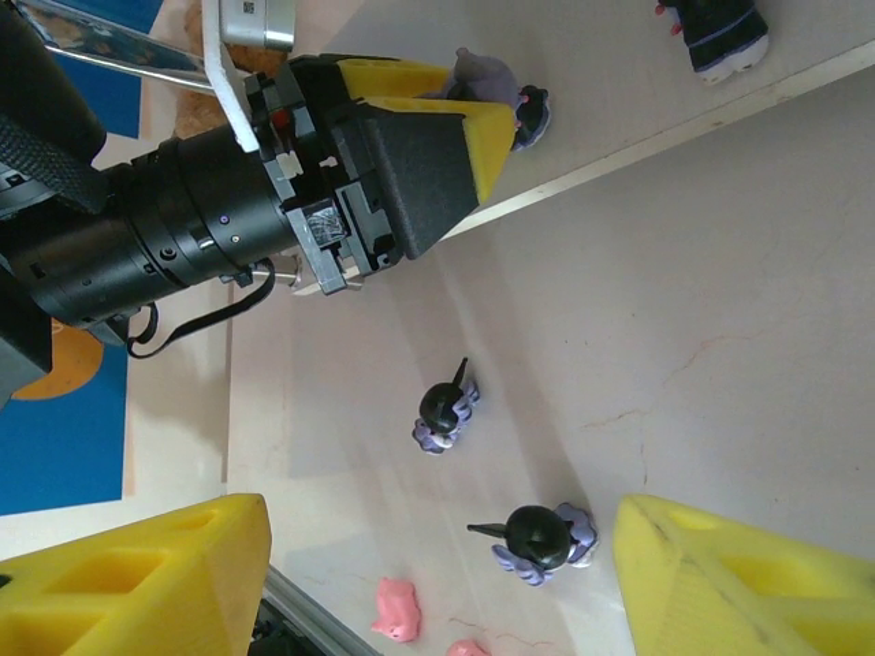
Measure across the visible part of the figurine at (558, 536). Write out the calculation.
True size ≈ 5.7 cm
Opposite edges: (496, 558), (593, 524)
Size in pixels = √((593 − 496)² + (558 − 524)²) = 103 px
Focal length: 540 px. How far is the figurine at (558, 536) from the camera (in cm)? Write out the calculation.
Distance from the camera = focal length × true size / size in pixels = 540 × 5.7 / 103 = 29.9 cm
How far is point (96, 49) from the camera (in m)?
0.400
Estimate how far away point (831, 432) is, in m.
0.214
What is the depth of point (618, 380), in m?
0.291
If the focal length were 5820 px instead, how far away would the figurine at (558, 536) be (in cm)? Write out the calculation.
Distance from the camera = focal length × true size / size in pixels = 5820 × 5.7 / 103 = 322.1 cm
